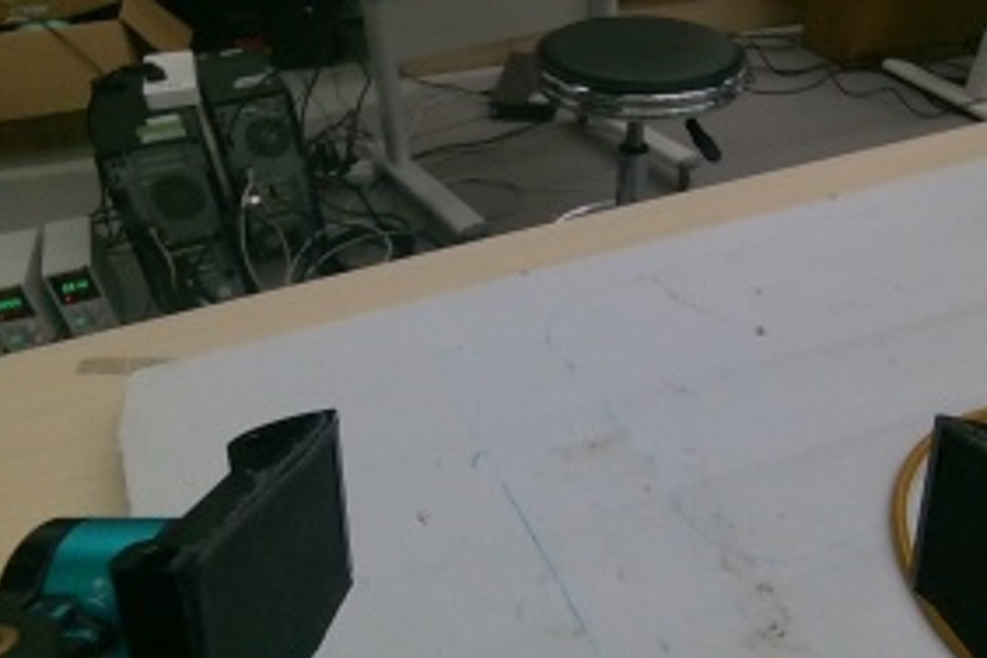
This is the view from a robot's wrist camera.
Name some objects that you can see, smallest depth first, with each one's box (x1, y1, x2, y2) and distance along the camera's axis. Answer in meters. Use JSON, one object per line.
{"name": "black round stool", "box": [536, 14, 746, 206], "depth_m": 1.066}
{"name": "black computer tower", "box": [88, 74, 256, 312], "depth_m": 1.261}
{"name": "black computer tower", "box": [196, 49, 322, 266], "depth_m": 1.443}

